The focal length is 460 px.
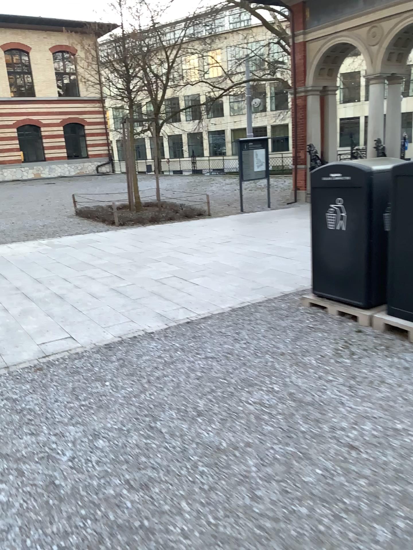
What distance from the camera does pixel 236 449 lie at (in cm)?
240

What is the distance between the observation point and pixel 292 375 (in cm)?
315

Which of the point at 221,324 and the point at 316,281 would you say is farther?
the point at 316,281

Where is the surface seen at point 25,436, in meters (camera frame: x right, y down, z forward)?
(-1.03, 0.96, 2.60)

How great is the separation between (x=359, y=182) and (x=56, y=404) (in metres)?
2.89

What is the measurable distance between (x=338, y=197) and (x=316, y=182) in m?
0.27

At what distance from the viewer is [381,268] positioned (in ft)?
13.1

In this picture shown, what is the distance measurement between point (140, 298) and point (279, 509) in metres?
3.25

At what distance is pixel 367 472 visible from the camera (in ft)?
7.18

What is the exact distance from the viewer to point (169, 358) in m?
3.53

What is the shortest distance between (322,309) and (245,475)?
8.12 ft

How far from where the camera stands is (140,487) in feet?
7.06

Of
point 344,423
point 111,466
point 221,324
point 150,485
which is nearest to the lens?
point 150,485

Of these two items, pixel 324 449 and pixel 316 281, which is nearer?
pixel 324 449

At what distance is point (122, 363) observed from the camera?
3.50m

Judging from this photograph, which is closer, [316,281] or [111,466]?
[111,466]

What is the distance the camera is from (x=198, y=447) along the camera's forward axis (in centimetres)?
244

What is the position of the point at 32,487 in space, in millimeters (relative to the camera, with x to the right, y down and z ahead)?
(-829, 1047, 2178)

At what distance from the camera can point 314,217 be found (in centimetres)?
431

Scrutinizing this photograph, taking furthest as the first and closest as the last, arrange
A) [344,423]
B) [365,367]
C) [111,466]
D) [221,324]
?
[221,324], [365,367], [344,423], [111,466]

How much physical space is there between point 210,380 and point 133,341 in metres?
1.03

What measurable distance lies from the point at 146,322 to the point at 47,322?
97 centimetres

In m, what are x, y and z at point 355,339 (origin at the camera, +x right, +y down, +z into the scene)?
(1.21, 0.57, 3.69)
